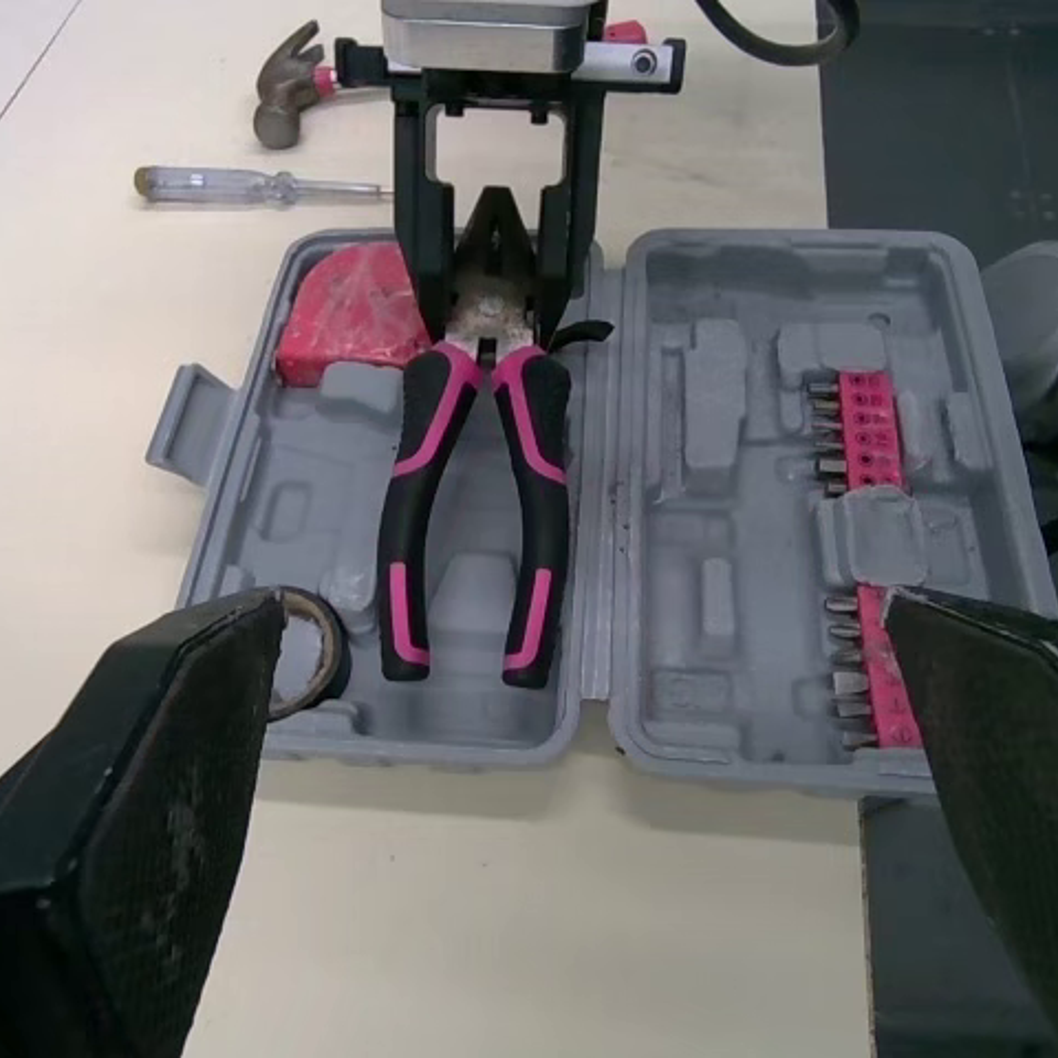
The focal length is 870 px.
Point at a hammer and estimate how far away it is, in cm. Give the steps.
Location: (294, 84)
Edge pixels: (264, 67), (317, 103)
Size in the image = sqrt((317 - 264)^2 + (103 - 67)^2) = 64 px
Real size ≈ 2.9 cm
Distance from the camera = focal length * real size / size in the image = 870 * 2.9 / 64 = 39.4 cm
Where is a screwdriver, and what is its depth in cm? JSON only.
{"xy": [256, 186], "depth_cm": 37.5}
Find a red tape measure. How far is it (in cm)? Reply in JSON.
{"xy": [358, 309], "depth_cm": 30.8}
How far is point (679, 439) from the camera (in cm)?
27.5
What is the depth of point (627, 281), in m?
0.303
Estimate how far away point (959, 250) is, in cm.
29.3
